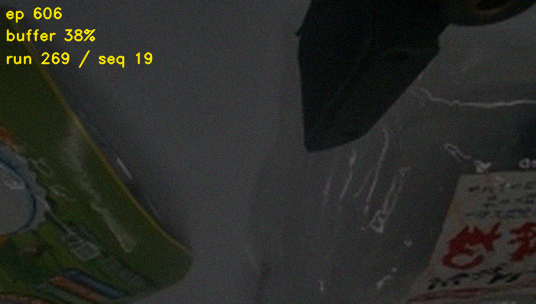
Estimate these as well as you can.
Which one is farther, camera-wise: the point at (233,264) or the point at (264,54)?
point at (233,264)
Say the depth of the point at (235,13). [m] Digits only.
0.167
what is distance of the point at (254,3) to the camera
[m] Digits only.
0.167
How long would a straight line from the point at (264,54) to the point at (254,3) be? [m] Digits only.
0.019
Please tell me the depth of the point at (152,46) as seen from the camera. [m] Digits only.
0.166
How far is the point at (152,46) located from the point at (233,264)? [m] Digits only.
0.127
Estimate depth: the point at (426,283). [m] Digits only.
0.255
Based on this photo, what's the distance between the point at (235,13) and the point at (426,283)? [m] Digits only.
0.160
